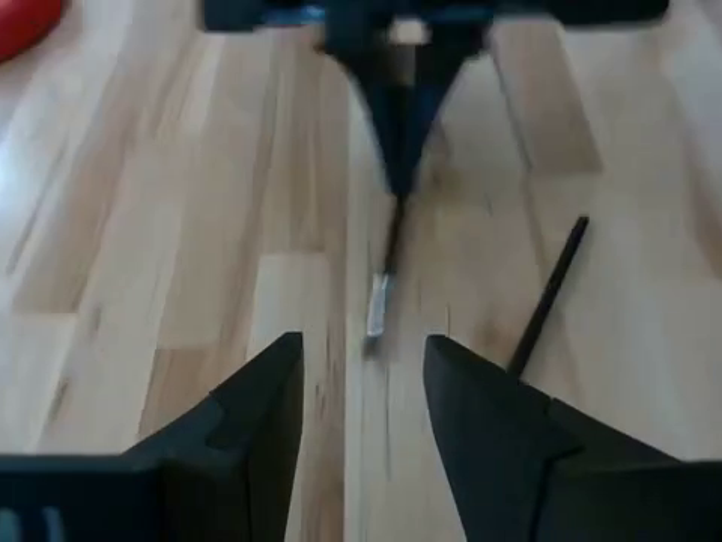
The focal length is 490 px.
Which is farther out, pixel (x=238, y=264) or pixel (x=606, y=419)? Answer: pixel (x=238, y=264)
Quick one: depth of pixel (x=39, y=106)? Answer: about 31.1 cm
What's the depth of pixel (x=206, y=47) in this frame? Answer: about 33.0 cm
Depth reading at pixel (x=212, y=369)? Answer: about 21.0 cm
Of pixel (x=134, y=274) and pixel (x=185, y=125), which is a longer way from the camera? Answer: pixel (x=185, y=125)
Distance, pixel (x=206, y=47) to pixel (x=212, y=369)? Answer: about 23.5 cm
